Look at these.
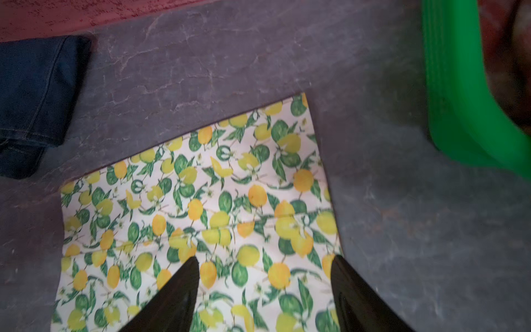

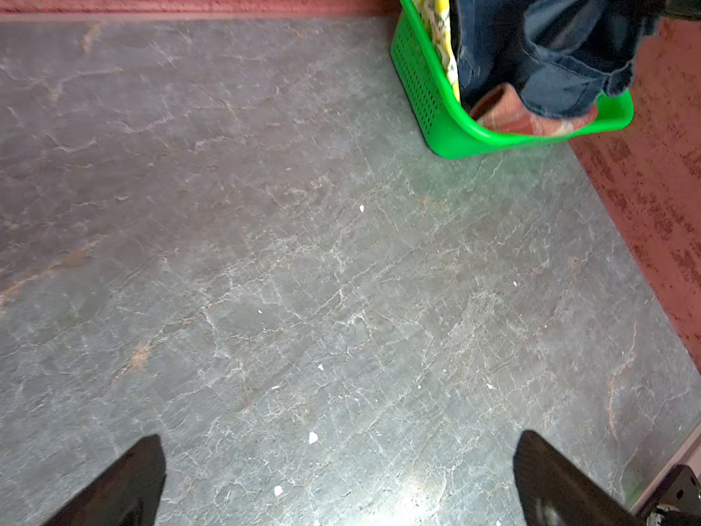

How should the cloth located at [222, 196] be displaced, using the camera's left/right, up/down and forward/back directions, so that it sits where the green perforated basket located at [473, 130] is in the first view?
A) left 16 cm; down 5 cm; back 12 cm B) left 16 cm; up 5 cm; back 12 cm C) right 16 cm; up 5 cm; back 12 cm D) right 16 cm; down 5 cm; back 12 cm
C
